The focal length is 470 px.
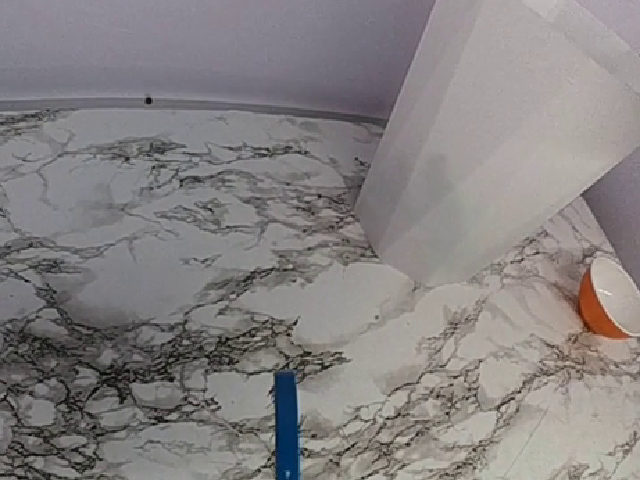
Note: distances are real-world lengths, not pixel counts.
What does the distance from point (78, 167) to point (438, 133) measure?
1.104 ft

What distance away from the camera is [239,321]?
383 millimetres

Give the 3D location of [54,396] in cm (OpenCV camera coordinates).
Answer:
(-19.3, 11.2, 29.0)

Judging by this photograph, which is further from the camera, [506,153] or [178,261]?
[178,261]

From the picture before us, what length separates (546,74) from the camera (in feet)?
0.832

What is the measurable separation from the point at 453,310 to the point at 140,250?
1.035 feet

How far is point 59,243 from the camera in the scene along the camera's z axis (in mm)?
364

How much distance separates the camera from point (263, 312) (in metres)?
0.396

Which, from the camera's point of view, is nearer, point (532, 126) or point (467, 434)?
point (532, 126)

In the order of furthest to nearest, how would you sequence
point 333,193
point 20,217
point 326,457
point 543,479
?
point 333,193 > point 543,479 > point 20,217 > point 326,457

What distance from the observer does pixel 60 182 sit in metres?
0.401

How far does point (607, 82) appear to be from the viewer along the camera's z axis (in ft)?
0.769

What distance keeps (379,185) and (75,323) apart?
30.4 cm

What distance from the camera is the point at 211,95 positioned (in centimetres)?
56.1

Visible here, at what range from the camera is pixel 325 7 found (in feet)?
1.624

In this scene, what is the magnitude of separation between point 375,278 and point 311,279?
0.069 meters

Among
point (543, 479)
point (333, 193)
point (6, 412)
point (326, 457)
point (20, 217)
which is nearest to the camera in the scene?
point (6, 412)

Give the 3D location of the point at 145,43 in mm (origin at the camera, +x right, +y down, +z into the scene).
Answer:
(-191, -224, 471)

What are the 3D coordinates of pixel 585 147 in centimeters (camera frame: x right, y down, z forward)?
(17.7, -6.4, 27.7)

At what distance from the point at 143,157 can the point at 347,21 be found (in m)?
0.284

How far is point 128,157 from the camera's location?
0.447 meters

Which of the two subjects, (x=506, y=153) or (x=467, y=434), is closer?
(x=506, y=153)

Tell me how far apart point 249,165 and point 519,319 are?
35.1 cm
